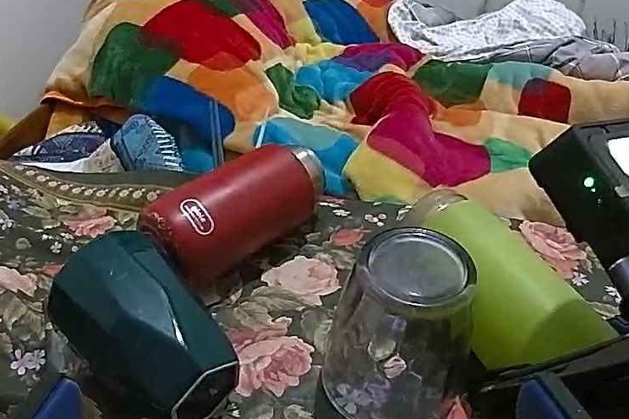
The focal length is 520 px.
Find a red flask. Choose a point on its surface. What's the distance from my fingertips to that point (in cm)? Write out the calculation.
Where the fingertips would meet: pixel (299, 367), depth: about 13.1 cm
Red flask: pixel (236, 215), depth: about 30.4 cm
Ahead = object depth - fingertip depth = 30.4 - 13.1 = 17.3 cm
Right of the fingertips: about -3.7 cm
Down from the fingertips: about -4.4 cm
Straight-line distance = sqrt(ahead^2 + right^2 + down^2) = sqrt(17.3^2 + (-3.7)^2 + (-4.4)^2) = 18.2 cm
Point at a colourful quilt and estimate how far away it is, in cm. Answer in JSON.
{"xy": [341, 84], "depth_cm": 78.0}
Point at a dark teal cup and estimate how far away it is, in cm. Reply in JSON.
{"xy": [143, 325], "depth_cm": 22.0}
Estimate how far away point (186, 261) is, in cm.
28.5
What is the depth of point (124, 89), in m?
0.684
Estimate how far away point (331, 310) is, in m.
0.310
